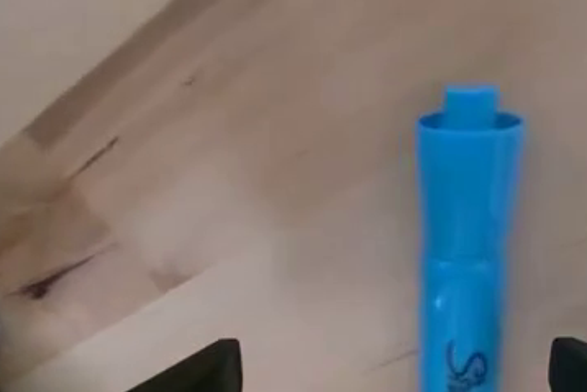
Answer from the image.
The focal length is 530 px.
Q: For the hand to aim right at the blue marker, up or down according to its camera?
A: Should be up.
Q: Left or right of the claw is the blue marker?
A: Right.
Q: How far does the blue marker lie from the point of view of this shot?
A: Approximately 10.1 centimetres.
